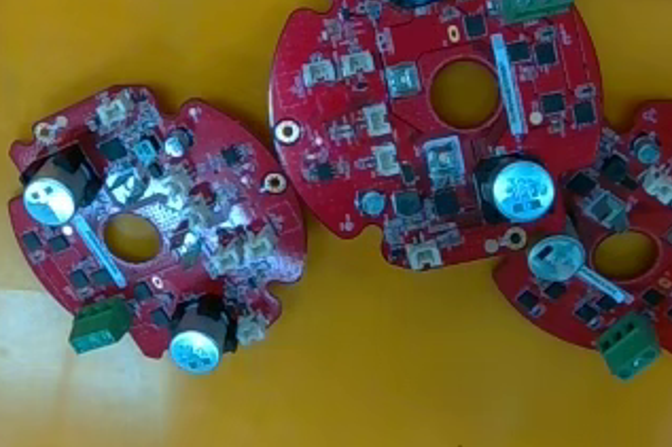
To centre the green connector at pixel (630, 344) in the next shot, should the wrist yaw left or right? right
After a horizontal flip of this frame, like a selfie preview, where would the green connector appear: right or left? left
